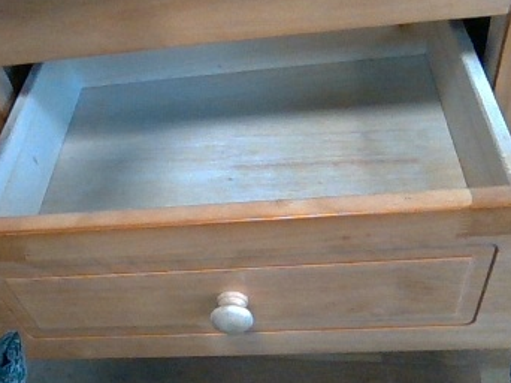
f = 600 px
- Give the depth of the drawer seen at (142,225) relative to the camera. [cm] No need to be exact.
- Around 31 centimeters
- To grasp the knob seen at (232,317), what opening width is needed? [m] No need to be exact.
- Around 0.02 meters
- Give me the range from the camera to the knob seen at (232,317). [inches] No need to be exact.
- Around 13 inches
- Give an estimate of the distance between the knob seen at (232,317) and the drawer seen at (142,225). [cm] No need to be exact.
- Around 8 centimeters
